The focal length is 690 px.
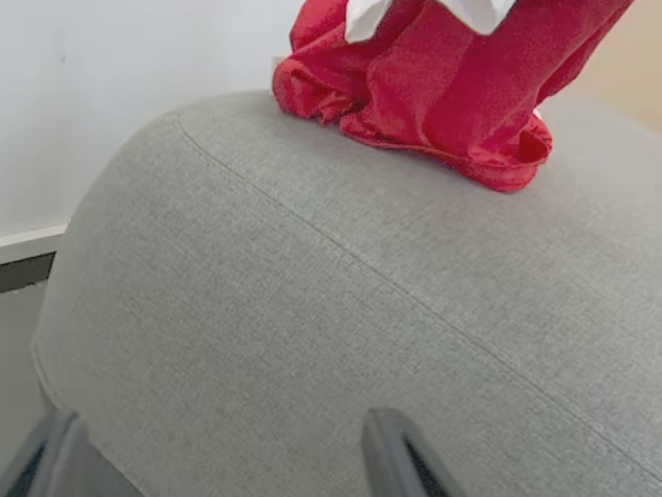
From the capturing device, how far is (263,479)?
38.9cm

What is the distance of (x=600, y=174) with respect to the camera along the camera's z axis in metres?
0.60

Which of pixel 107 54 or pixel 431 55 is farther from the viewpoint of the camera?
pixel 107 54

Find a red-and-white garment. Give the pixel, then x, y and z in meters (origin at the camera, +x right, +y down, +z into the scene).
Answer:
(446,50), at (0.063, -0.111, 0.436)

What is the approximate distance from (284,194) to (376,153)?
0.08 m

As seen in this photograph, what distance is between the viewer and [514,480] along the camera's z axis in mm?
340

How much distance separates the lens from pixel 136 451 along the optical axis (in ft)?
1.44

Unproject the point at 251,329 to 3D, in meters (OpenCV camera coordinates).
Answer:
(-0.044, 0.045, 0.387)

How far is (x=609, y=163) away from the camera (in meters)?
0.64

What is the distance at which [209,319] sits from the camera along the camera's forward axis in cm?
39.7

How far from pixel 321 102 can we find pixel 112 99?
34.5 cm

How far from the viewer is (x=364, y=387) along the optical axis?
36.4cm

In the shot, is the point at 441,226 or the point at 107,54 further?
the point at 107,54

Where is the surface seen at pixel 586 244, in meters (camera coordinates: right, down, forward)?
(0.154, 0.000, 0.462)

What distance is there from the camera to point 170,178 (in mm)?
424

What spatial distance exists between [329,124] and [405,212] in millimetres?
92

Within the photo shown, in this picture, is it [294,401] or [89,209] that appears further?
[89,209]

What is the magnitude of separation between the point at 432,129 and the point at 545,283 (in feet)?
0.39
